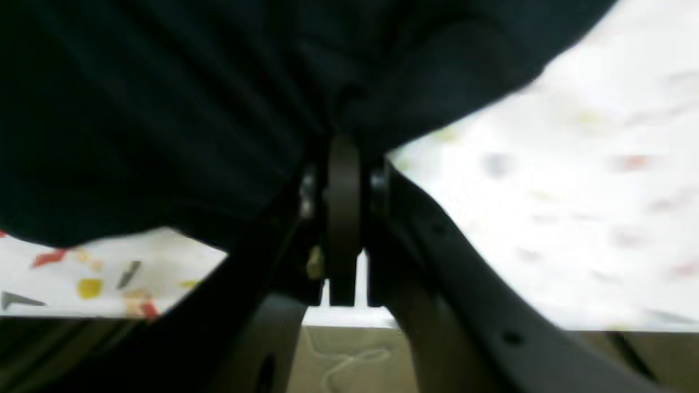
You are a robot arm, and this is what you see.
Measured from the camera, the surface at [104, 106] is 15.6 cm away.
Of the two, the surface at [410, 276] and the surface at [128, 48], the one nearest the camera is the surface at [410, 276].
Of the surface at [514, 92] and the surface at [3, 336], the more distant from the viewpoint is the surface at [3, 336].
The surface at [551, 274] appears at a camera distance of 18.3 cm.
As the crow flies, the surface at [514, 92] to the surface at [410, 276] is 11.0 cm.
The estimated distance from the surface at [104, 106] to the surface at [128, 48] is 2.6 cm.
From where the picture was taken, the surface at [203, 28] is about 14.4 cm away.
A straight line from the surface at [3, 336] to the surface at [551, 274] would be 37.0 cm long.
